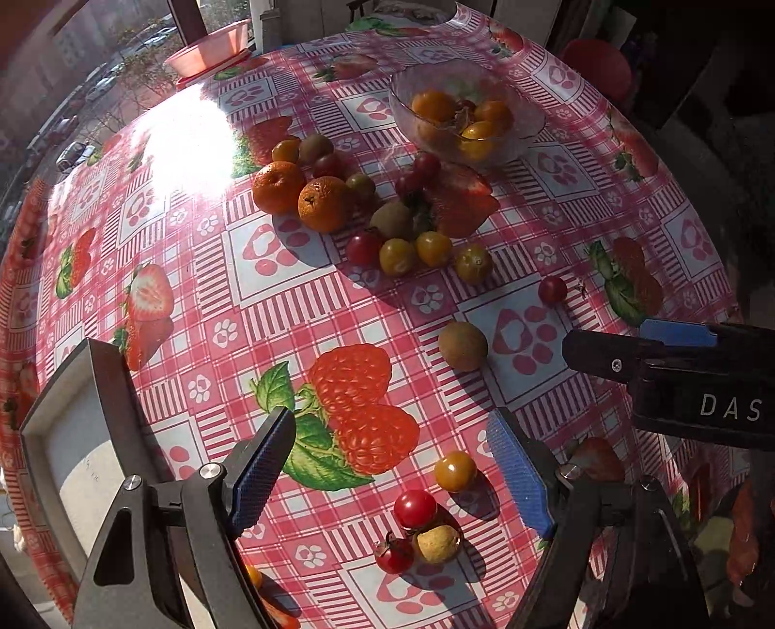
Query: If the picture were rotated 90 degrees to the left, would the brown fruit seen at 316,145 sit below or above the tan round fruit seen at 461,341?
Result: below
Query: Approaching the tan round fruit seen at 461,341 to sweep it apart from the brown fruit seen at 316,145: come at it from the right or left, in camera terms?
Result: left
